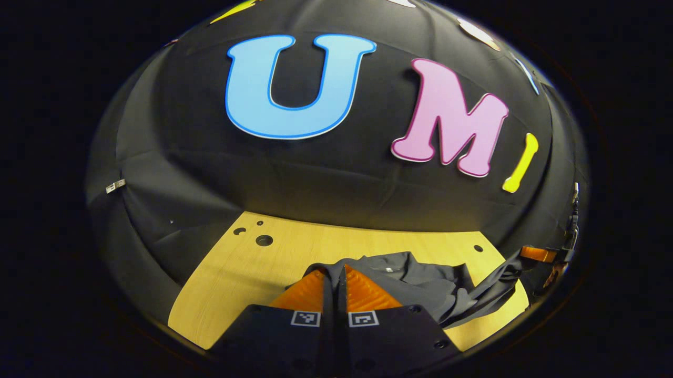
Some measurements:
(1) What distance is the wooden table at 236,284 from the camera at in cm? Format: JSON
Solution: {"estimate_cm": 29.2}
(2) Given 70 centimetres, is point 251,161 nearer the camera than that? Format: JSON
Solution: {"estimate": true}
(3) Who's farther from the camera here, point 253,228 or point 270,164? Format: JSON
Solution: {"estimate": "point 253,228"}
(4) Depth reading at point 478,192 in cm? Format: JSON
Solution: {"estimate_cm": 40.4}
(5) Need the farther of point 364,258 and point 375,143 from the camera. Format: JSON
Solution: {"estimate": "point 364,258"}
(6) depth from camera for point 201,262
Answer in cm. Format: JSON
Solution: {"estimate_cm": 31.4}
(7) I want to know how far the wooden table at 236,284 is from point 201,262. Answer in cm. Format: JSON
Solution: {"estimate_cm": 14.1}
